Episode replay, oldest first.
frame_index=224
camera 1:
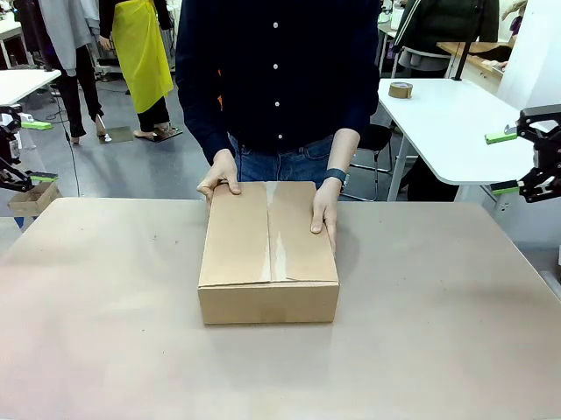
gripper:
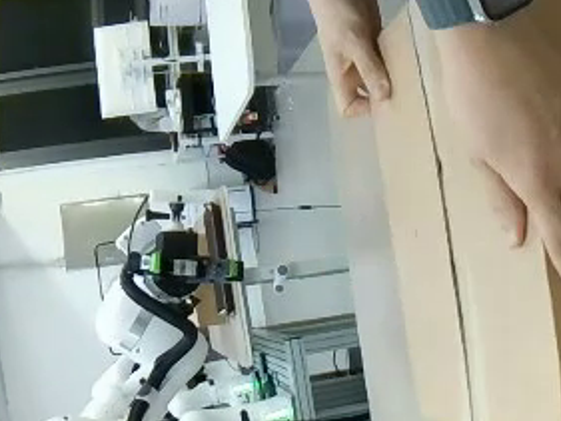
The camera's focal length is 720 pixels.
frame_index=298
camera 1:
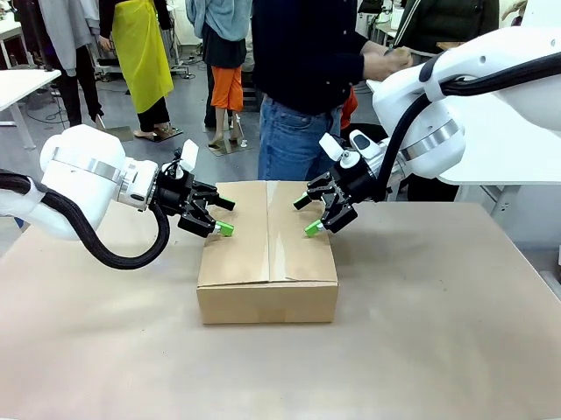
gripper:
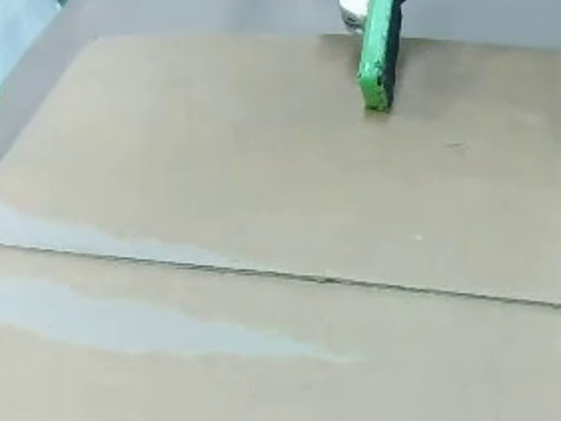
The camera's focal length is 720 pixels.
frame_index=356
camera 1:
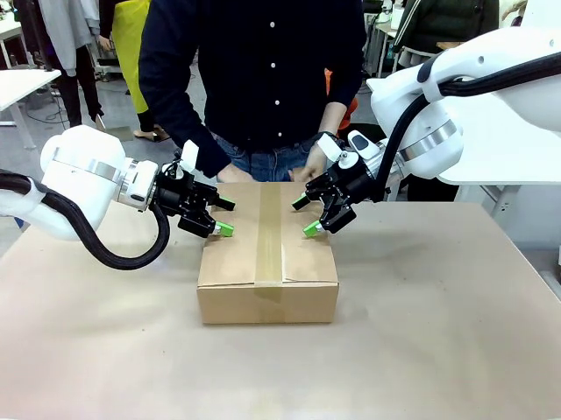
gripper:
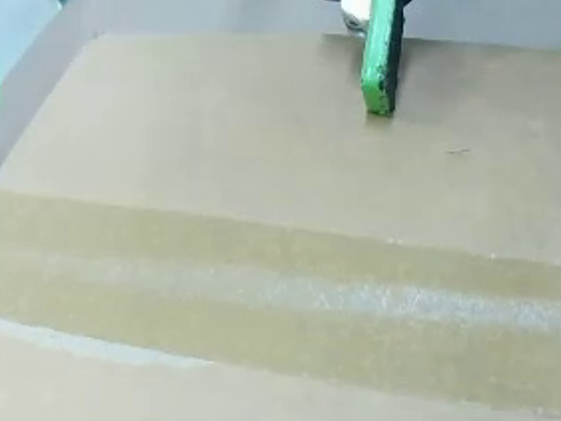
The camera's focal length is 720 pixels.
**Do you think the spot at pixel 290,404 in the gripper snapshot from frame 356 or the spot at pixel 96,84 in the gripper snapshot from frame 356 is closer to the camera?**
the spot at pixel 290,404 in the gripper snapshot from frame 356

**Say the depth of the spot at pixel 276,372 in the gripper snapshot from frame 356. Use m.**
about 0.17 metres

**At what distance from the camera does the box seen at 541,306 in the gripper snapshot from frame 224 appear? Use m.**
about 0.42 metres

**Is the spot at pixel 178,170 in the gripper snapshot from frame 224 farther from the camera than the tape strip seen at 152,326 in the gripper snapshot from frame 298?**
yes

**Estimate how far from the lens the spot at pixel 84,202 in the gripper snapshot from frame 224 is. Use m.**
about 4.93 metres

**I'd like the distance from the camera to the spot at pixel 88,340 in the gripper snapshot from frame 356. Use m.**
about 0.18 metres

